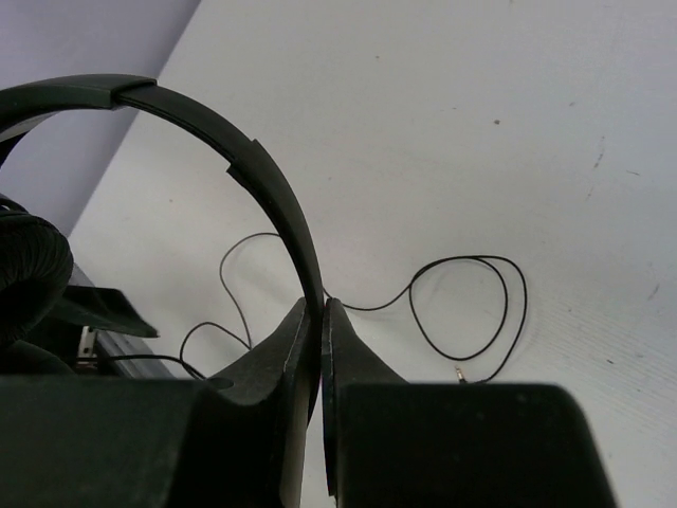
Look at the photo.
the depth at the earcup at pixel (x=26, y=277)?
around 14.7 centimeters

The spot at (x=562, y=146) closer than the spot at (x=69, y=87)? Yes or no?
no

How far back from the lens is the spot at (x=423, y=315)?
around 43.8 centimeters

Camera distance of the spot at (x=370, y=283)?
around 47.9 centimeters

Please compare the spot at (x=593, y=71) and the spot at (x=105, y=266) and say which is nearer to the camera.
the spot at (x=593, y=71)

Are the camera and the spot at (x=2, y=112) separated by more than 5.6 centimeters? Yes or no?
yes

